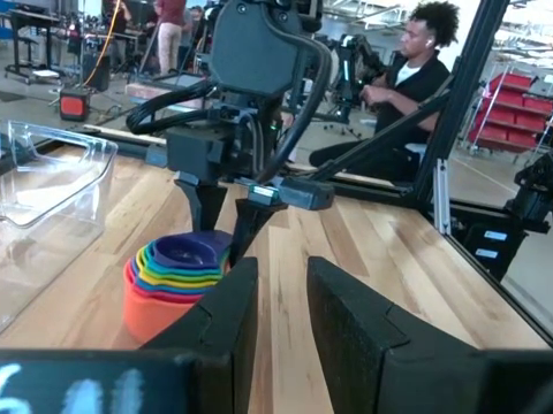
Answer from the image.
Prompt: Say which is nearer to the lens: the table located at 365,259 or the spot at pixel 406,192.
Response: table located at 365,259

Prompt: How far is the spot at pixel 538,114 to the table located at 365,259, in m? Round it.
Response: 4.59

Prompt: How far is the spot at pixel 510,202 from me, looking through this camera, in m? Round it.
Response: 0.88

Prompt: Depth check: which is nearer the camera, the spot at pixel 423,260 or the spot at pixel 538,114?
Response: spot at pixel 423,260

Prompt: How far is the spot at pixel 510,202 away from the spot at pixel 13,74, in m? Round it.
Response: 5.35

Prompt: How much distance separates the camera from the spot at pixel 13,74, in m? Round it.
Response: 4.34

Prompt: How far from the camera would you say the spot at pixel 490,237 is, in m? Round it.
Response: 0.83

